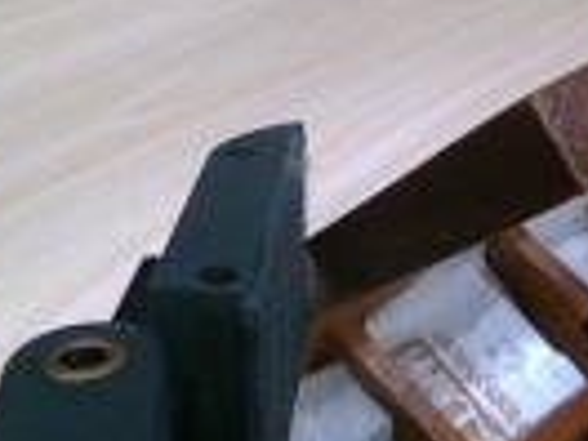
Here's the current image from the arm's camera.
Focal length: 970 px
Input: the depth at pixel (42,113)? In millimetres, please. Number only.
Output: 391
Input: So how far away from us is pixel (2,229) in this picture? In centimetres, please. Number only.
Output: 34.9
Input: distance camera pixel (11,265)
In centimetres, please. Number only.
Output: 34.0
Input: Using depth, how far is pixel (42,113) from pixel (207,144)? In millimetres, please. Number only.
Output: 67
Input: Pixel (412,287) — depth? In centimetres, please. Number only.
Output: 28.1
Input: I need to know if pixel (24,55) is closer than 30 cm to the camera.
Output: No
